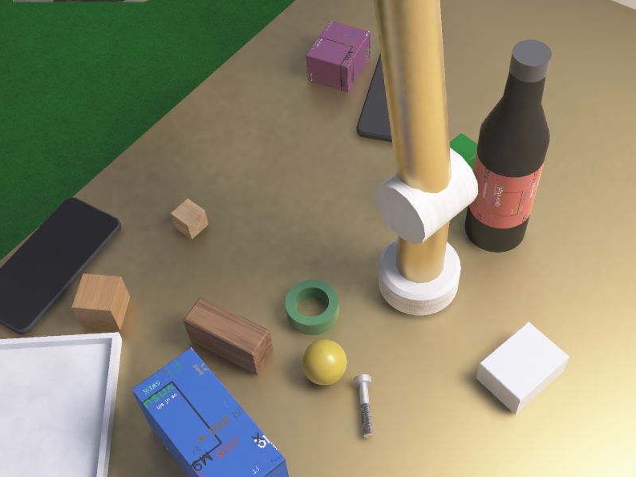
Need to know the nearer one: the box located at (x=338, y=56) or the bolt located at (x=364, y=402).
bolt
Looking at this photo, what's the depth of the block located at (x=101, y=301)? Answer in centimetres. Leave out the unit.
77
Camera-to-bottle located at (x=511, y=154) range? Answer in centimetres. Leave out the unit.
71
How far does the surface at (x=478, y=71) lie from the point of view of this shot? Answer in centimetres. Leave out the unit.
97
Is the camera more than 300 centimeters away from the surface at (x=46, y=213)?
nope
quick check: the surface at (x=589, y=430) or the surface at (x=75, y=228) closer to cam?
surface at (x=589, y=430)
Tell me the distance from the camera to the surface at (x=276, y=458). Answer in centimetres. Leave out the unit.
63
